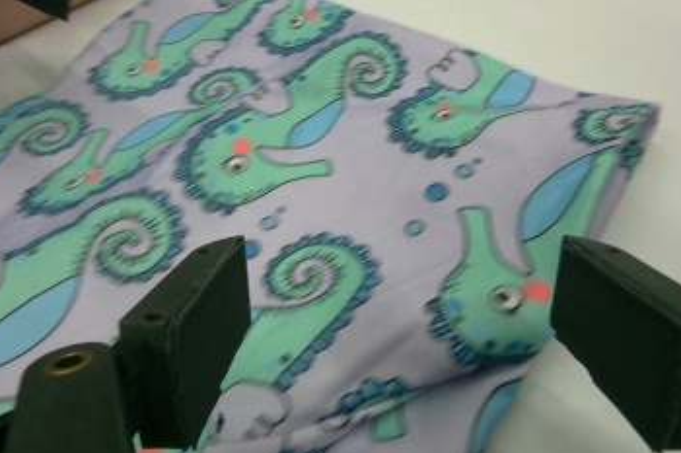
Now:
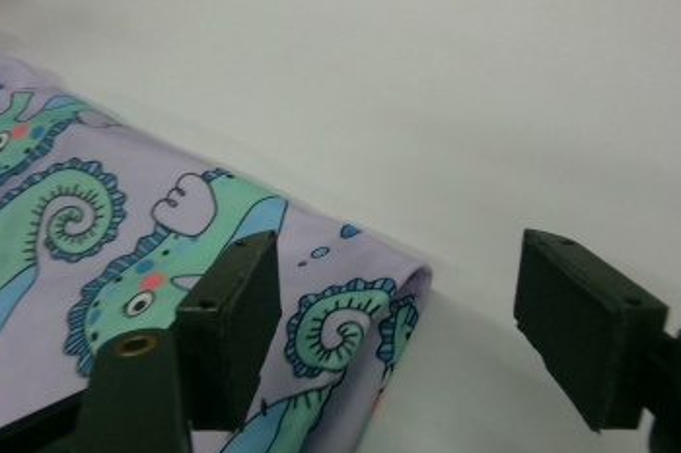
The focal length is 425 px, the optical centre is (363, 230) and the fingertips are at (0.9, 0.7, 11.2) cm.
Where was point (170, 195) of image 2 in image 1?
[441, 62]
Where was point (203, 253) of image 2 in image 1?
[470, 100]
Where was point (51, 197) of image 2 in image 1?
[352, 55]
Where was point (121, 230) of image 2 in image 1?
[404, 82]
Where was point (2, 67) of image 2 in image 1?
out of view
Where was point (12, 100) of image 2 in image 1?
[290, 0]
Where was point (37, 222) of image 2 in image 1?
[344, 69]
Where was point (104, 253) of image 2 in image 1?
[393, 95]
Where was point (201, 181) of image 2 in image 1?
[465, 55]
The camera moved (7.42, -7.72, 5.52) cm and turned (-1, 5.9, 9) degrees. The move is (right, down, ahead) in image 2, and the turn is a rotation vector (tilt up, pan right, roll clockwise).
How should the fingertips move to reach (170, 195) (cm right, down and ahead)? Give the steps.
In image 1: (441, 62)
Lens distortion: small
Without the rotation = (441, 62) rotated by (1, -5.9, -9) degrees = (369, 48)
Parallax in x = 369 - 170 = 199 px
Pixels from centre = 369 - 363 = 6 px
Depth = (focal length × move right - pixels from centre × move ahead) / parallax = (425 × 7.42 - 6 × 5.52) / 199 = (3153.5 - 33.12) / 199 = 3120.38 / 199 = 15.7 cm
Right of the camera = (x - centre x) × depth / focal length = (170 - 363) × 15.7 / 425 = -7.1 cm
Down from the camera = (y - centre y) × depth / focal length = (195 - 230) × 15.7 / 425 = -1.3 cm
From the fingertips = (right, down, depth) - fingertips = (-7.1, -1.3, 15.7) - (0.9, 0.7, 11.2) = (-8.0, -2.0, 4.5) cm
Between the fingers? no
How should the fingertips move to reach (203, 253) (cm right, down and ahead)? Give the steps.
In image 1: (470, 100)
Lens distortion: small
Without the rotation = (470, 100) rotated by (1, -5.9, -9) degrees = (403, 83)
Parallax in x = 403 - 203 = 200 px
Pixels from centre = 403 - 363 = 40 px
Depth = (focal length × move right - pixels from centre × move ahead) / parallax = (425 × 7.42 - 40 × 5.52) / 200 = (3153.5 - 220.8) / 200 = 2932.7 / 200 = 14.7 cm
Right of the camera = (x - centre x) × depth / focal length = (203 - 363) × 14.7 / 425 = -5.5 cm
Down from the camera = (y - centre y) × depth / focal length = (253 - 230) × 14.7 / 425 = 0.8 cm
From the fingertips = (right, down, depth) - fingertips = (-5.5, 0.8, 14.7) - (0.9, 0.7, 11.2) = (-6.4, 0.1, 3.5) cm
Between the fingers? no
